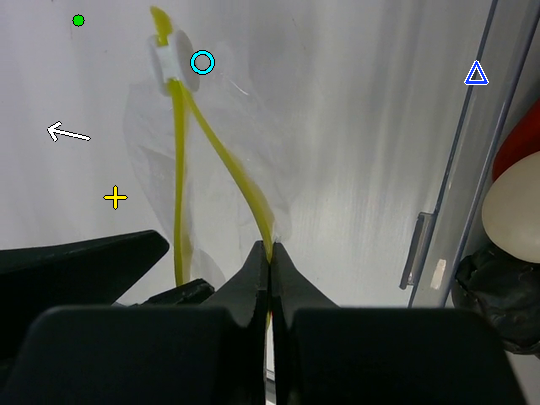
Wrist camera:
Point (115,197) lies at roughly 35.6 centimetres from the camera.
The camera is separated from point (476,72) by 18.2 centimetres.
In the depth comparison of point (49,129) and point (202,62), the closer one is point (202,62).
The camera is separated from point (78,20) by 29.8 centimetres.
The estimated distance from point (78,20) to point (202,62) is 14.3 centimetres.
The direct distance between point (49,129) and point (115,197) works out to 11.3 centimetres.
